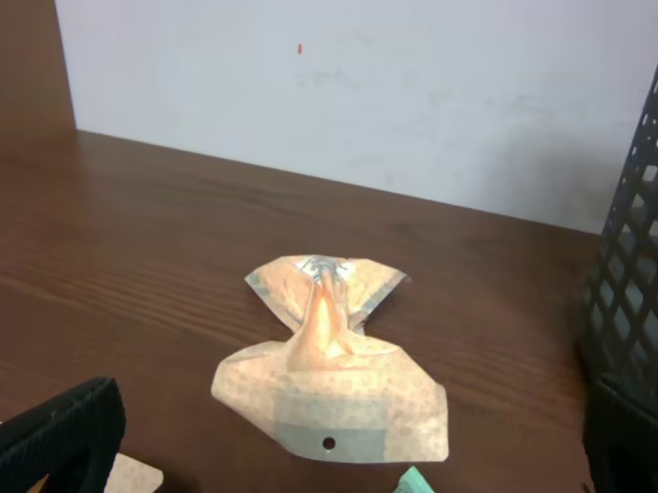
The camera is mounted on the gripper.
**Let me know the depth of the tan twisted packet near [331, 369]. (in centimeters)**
Depth: 27.2 cm.

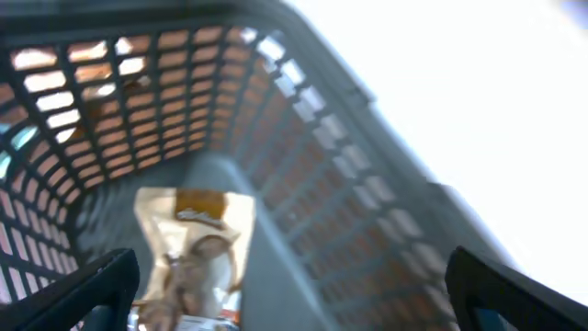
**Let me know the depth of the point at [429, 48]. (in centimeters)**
Depth: 36.7 cm.

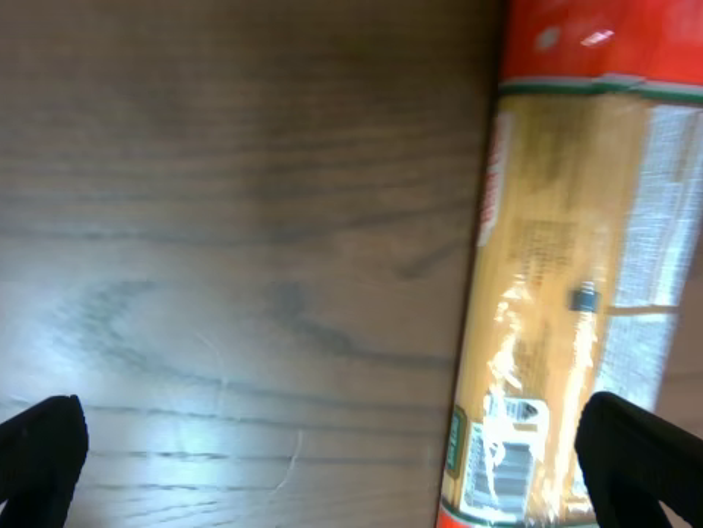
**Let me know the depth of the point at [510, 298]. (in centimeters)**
Depth: 18.8 cm.

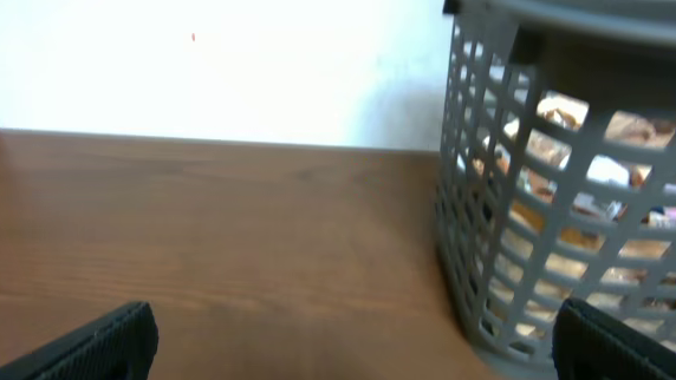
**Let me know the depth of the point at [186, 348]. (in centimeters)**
Depth: 31.9 cm.

